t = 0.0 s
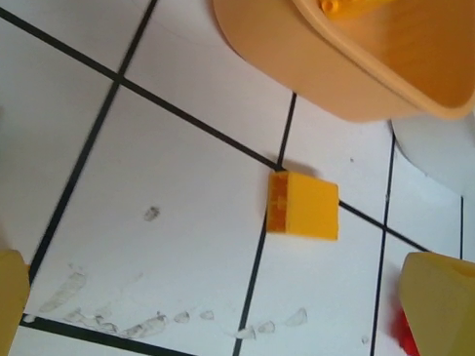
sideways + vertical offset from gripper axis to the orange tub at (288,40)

right 3.5 centimetres; up 3.1 centimetres

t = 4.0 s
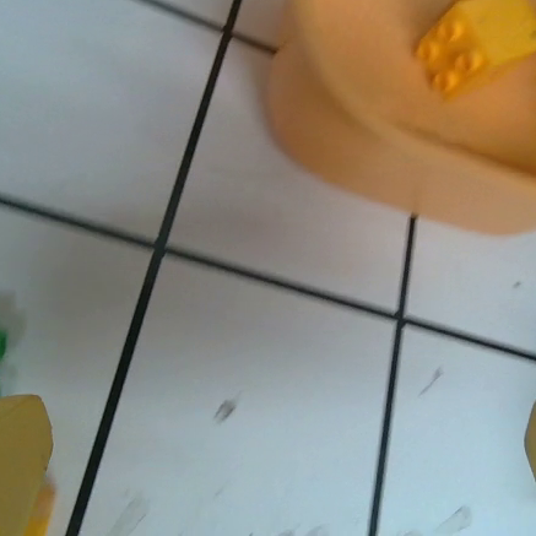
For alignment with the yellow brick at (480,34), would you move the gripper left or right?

right

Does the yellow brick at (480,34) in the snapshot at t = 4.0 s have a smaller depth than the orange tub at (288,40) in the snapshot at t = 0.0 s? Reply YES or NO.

NO

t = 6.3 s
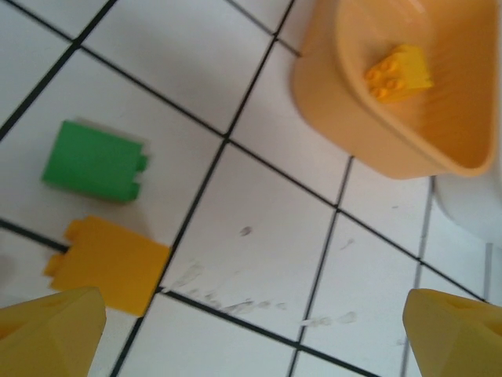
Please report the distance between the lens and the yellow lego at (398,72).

25.1 centimetres

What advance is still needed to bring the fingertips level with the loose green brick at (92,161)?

7.1 centimetres

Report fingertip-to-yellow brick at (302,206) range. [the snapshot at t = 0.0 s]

11.4 centimetres

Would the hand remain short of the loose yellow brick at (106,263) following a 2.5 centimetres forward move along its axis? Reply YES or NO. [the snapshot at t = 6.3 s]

YES

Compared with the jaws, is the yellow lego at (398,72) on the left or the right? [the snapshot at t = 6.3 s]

right

